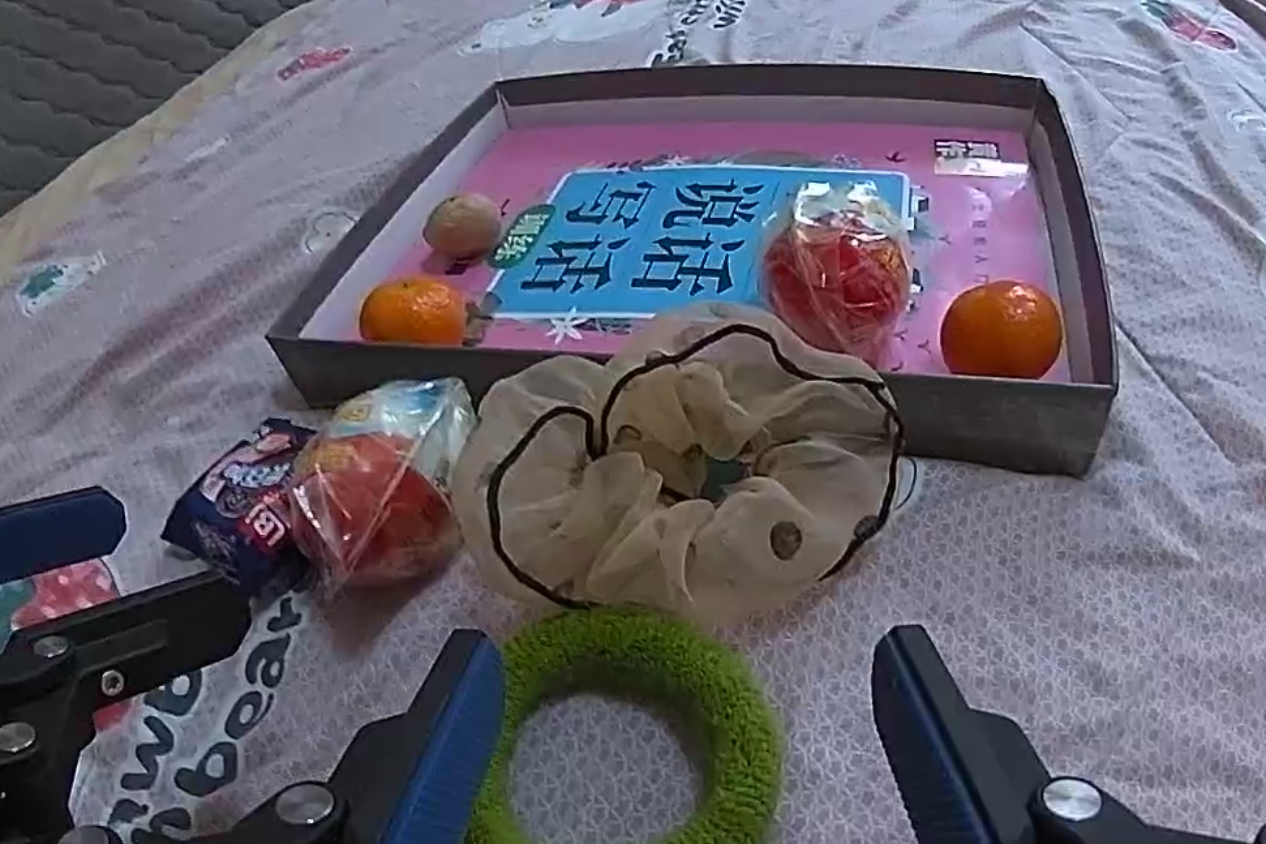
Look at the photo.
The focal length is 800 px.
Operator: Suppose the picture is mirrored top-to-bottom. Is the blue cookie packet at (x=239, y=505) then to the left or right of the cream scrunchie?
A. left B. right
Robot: A. left
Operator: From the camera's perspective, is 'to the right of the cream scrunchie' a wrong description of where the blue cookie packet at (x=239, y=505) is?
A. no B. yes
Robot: B. yes
